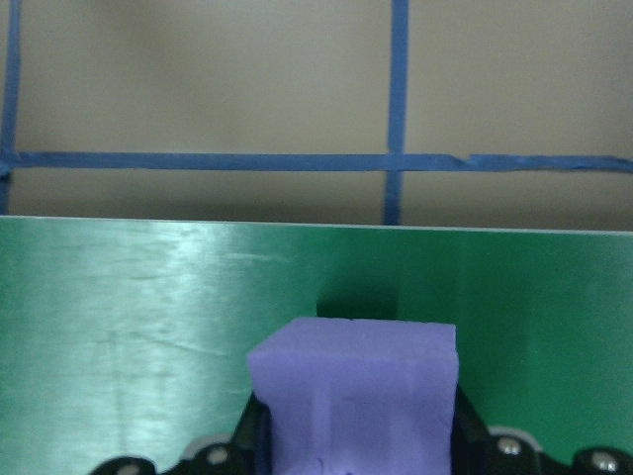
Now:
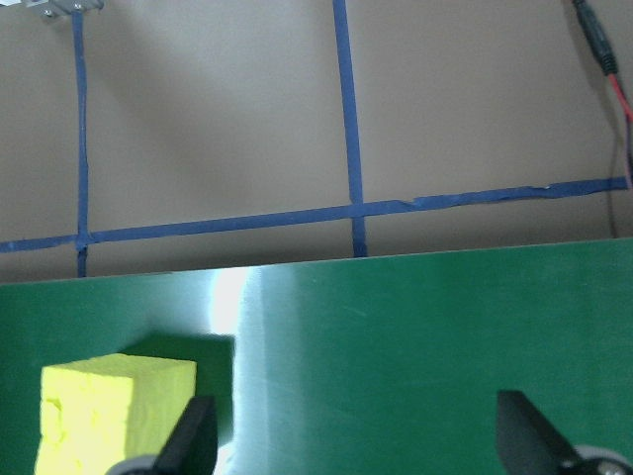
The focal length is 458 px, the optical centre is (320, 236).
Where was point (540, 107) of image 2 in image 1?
out of view
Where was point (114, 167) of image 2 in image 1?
[58, 66]
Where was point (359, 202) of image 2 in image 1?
[398, 152]
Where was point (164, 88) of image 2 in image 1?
out of view
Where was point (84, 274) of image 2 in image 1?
[6, 209]
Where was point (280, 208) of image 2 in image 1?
[290, 148]
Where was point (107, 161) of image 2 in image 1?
[48, 57]
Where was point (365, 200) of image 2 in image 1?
[406, 150]
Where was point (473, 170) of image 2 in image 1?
[548, 128]
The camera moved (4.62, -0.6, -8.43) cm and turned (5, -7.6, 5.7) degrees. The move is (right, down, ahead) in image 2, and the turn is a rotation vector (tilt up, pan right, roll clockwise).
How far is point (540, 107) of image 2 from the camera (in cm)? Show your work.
Same point in image 1: out of view, so can't triangulate
Depth by eye ≈ 31.9 cm
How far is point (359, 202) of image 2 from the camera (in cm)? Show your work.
Same point in image 1: (398, 152)
Lens distortion: small
With the camera's turn undone = (398, 152) rotated by (-5, 7.6, -5.7) degrees = (454, 180)
Parallax in x = 454 - 359 = 95 px
Pixels from centre = 454 - 320 = 134 px
Depth = (focal length · move right - pixels from centre · move ahead) / parallax = (458 · 4.62 - 134 · (-8.43)) / 95 = (2115.96 - (-1129.62)) / 95 = 3245.58 / 95 = 34.2 cm
